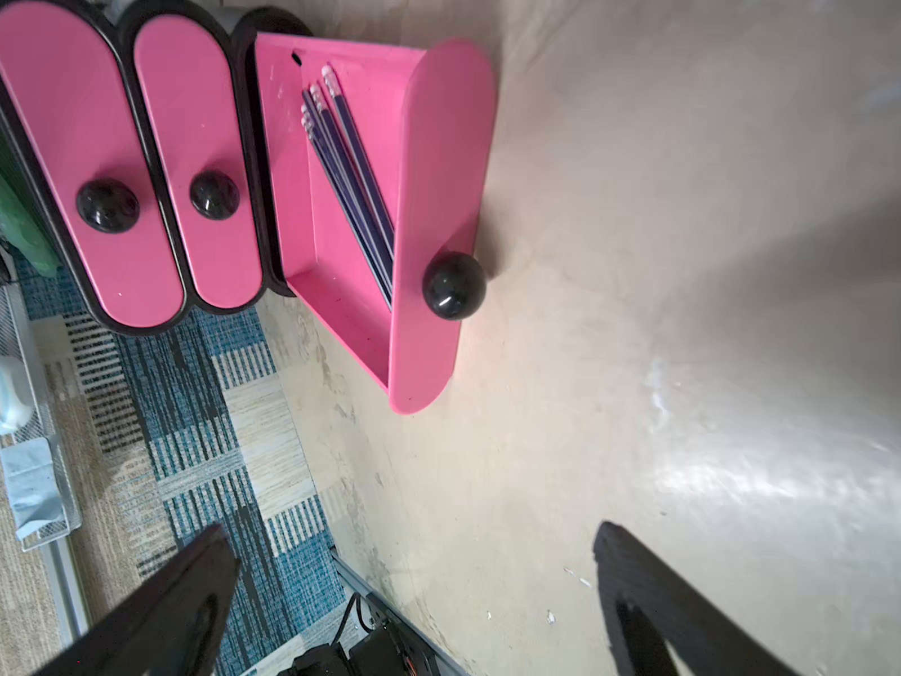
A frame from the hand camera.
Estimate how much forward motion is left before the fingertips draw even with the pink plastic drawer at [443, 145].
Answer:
~112 millimetres.
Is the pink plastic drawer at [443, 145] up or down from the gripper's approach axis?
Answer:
Up.
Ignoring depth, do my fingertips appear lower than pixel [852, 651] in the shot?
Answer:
No.
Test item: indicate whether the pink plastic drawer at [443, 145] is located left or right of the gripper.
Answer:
Right.
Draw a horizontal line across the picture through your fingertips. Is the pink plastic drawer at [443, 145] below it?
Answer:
No.
